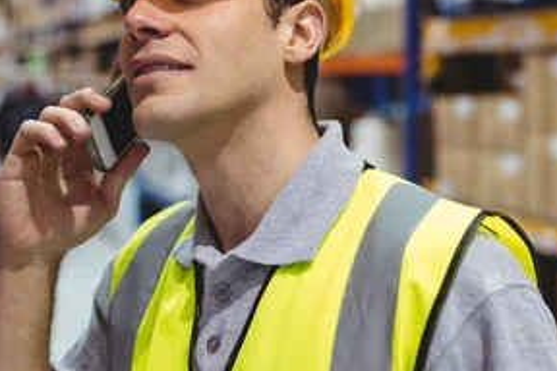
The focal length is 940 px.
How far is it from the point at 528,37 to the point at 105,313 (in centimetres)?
220

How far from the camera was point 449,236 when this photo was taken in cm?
122

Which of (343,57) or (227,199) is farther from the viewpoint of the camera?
(343,57)

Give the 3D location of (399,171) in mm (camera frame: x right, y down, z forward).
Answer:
(569, -68, 4389)

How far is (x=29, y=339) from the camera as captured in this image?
1462 millimetres

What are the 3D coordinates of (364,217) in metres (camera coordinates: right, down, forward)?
(0.12, 0.05, 1.32)

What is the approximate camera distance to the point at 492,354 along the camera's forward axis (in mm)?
1128

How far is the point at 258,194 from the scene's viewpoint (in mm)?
1436

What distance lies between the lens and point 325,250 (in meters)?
1.31

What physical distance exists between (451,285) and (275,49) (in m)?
0.46

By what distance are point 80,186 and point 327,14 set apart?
485mm

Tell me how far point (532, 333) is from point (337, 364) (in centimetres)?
25

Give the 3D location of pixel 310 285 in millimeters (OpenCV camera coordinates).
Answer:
(44, 134, 1279)

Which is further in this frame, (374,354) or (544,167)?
(544,167)

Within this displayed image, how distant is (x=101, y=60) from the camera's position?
360 inches

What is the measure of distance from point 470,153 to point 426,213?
2555 mm

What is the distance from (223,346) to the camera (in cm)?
134

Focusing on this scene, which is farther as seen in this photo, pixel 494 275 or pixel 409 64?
pixel 409 64

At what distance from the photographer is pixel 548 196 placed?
3.34 meters

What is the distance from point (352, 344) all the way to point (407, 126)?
2966 millimetres

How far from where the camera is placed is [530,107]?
341 cm

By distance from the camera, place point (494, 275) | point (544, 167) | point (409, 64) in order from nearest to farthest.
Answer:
point (494, 275), point (544, 167), point (409, 64)

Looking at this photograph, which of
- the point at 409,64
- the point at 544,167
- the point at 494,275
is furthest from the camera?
the point at 409,64
